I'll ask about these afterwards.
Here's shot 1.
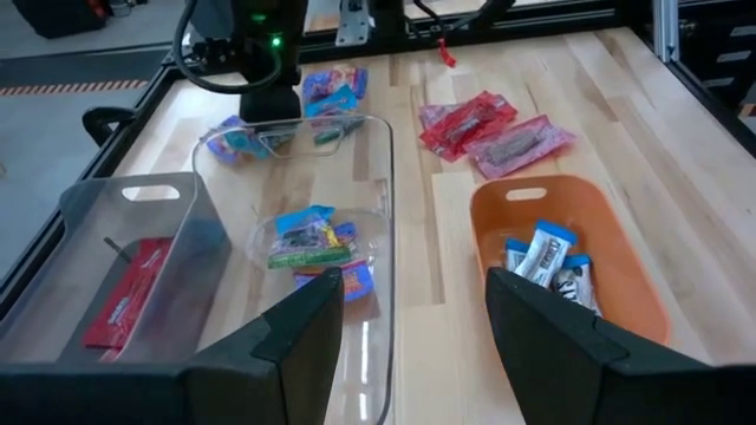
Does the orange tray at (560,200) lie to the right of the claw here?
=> Yes
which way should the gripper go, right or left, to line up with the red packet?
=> Left
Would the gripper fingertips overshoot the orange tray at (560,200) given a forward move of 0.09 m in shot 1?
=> No
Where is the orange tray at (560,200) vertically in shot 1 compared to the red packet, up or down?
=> Up
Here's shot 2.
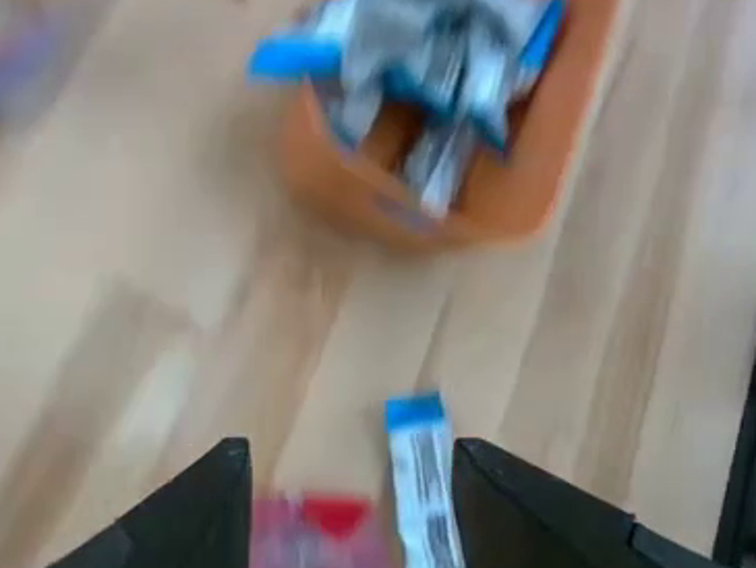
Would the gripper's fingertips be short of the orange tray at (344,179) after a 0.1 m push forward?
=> Yes
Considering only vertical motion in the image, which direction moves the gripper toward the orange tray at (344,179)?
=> Up
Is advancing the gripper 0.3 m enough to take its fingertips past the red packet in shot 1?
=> Yes
